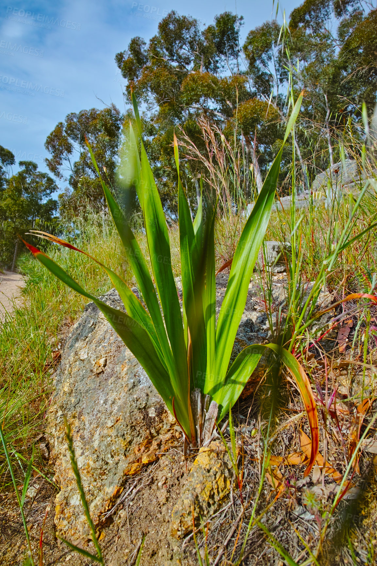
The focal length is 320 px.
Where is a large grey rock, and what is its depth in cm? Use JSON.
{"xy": [102, 420], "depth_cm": 70.7}
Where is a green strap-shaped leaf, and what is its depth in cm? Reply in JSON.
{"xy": [162, 269], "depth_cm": 58.2}
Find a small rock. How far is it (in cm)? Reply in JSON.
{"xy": [202, 490], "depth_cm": 53.5}
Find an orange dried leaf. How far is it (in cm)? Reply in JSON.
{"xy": [319, 458], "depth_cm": 55.2}
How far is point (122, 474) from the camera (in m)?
0.63
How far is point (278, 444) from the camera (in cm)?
59.6
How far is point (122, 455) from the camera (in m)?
0.65
